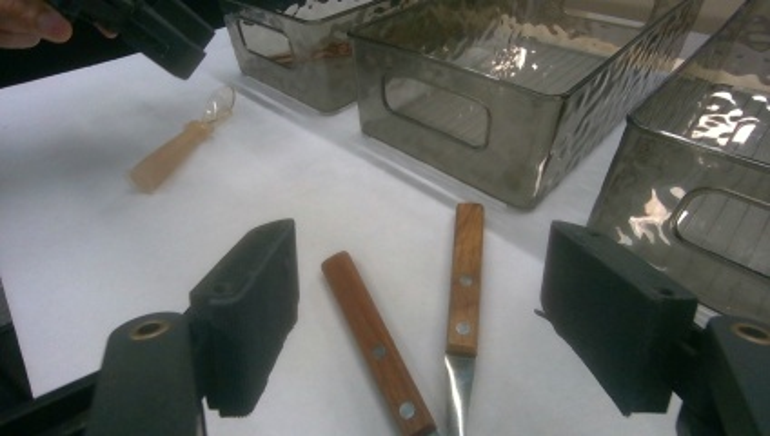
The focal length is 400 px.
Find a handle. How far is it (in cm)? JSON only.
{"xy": [409, 413], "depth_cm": 14.9}
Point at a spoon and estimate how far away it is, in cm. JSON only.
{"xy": [148, 175], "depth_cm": 27.8}
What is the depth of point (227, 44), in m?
0.468
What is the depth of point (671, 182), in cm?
16.6
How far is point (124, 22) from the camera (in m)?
0.221
